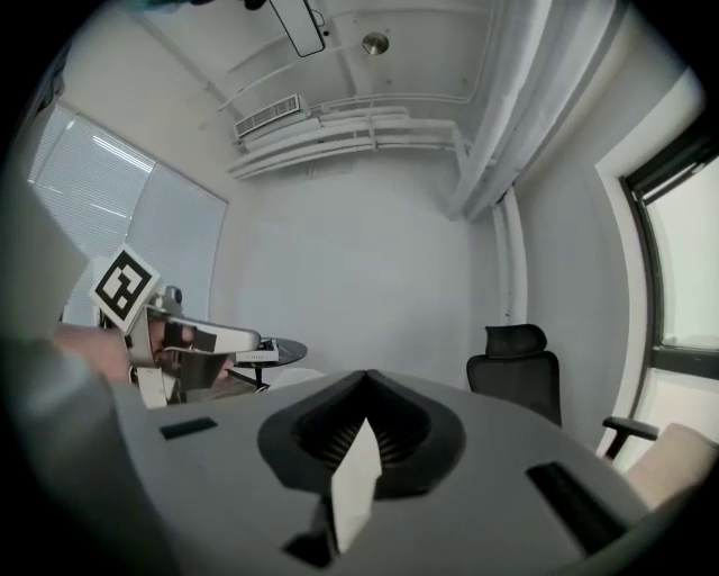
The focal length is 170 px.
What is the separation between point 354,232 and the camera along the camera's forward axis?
175.5 cm

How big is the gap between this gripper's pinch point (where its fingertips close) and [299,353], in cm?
131.3

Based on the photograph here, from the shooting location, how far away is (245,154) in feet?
6.564

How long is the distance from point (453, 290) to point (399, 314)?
1.830 ft

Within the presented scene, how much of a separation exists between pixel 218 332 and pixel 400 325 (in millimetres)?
1527

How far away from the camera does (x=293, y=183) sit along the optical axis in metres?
2.039

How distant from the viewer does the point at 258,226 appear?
2065 millimetres

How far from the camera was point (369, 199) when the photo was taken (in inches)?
69.73

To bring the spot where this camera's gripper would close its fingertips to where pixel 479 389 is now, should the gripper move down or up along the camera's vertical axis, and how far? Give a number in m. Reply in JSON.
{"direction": "down", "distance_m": 0.400}

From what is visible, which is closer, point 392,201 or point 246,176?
point 392,201

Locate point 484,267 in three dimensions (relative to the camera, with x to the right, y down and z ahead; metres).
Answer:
(1.179, -0.176, 1.444)

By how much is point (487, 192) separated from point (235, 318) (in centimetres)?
309.6

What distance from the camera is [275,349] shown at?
40.07 inches

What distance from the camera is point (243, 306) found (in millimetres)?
1952

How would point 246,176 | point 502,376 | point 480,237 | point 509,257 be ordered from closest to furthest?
point 502,376
point 509,257
point 480,237
point 246,176

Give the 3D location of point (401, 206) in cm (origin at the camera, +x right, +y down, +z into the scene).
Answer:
(40.4, -83.8, 168.7)

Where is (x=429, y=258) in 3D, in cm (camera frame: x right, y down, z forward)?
(63.9, -26.2, 156.8)

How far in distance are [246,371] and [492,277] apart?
119.40 inches

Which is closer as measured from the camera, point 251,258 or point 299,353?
point 299,353

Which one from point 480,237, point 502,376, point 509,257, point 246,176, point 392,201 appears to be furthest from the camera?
point 246,176

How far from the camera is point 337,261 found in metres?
1.751

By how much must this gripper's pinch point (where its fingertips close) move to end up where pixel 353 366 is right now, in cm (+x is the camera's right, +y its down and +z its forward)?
(-9.5, 74.8, 147.7)

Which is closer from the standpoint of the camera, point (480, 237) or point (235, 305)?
point (480, 237)

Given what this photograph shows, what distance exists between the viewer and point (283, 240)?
1.937 metres

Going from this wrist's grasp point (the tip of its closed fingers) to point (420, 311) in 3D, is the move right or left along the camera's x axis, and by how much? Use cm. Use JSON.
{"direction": "right", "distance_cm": 54.0}

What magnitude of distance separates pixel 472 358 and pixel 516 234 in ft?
3.073

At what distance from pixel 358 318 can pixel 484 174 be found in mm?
1769
